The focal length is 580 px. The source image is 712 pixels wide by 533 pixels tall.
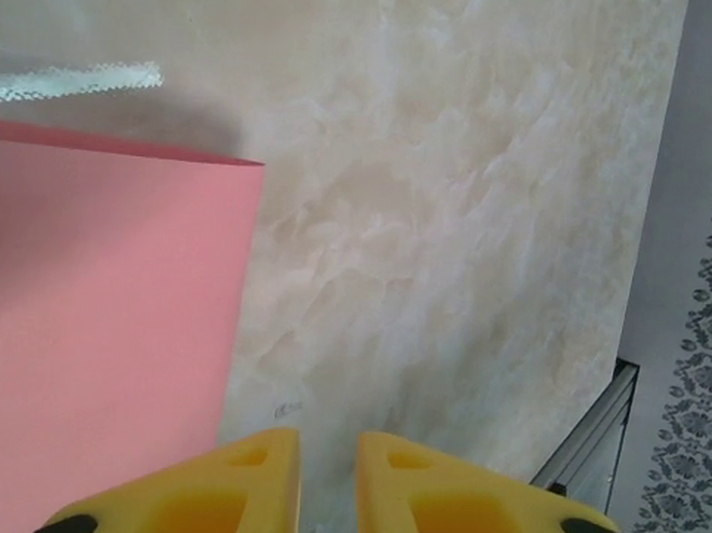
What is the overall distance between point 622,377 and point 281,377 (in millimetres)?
564

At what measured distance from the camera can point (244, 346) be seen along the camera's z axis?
0.600 feet

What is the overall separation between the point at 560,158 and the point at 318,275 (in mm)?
204

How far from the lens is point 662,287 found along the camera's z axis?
63.8cm

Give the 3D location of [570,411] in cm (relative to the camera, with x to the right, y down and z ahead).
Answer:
(18.3, 12.3, 50.9)

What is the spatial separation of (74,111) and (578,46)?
11.08 inches

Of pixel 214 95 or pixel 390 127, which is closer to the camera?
pixel 214 95

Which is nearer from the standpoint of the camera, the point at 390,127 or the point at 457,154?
the point at 390,127

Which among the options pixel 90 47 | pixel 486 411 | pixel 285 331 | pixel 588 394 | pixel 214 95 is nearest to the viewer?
pixel 90 47

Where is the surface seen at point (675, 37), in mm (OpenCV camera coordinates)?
(248, -178, 455)

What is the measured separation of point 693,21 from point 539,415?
391 millimetres

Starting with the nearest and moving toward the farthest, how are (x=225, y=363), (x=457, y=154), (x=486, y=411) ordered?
(x=225, y=363), (x=457, y=154), (x=486, y=411)

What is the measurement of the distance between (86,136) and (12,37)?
2.4cm

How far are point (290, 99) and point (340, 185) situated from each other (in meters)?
0.038

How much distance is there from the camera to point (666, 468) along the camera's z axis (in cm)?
70.5

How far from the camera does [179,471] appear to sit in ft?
0.246

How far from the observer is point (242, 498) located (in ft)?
0.231

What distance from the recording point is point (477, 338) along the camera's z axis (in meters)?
0.320

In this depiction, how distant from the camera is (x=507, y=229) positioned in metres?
0.311

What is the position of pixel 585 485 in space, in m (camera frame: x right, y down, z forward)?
(0.241, 0.230, 0.630)

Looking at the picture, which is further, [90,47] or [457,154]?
[457,154]

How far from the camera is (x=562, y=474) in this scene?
543 mm

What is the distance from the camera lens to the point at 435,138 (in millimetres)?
234
